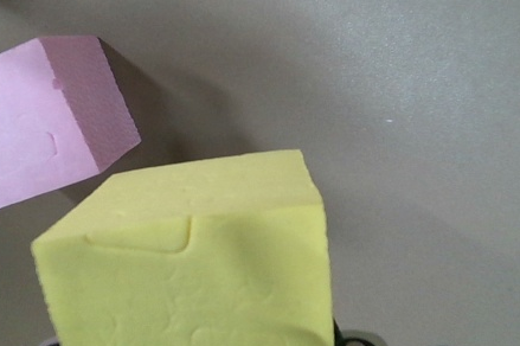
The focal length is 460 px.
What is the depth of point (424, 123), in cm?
22.7
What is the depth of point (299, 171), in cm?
12.8
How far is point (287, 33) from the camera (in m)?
0.224
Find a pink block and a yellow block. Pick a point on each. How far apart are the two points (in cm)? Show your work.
Pink block: at (32, 120), depth ≈ 18.5 cm
Yellow block: at (185, 275), depth ≈ 9.9 cm
Gap in the image plane ≈ 8.2 cm
Depth gap = 18.5 − 9.9 = 8.6 cm
Straight-line distance = √(gap in the image plane² + depth gap²) = √(8.2² + 8.6²) = 11.9 cm
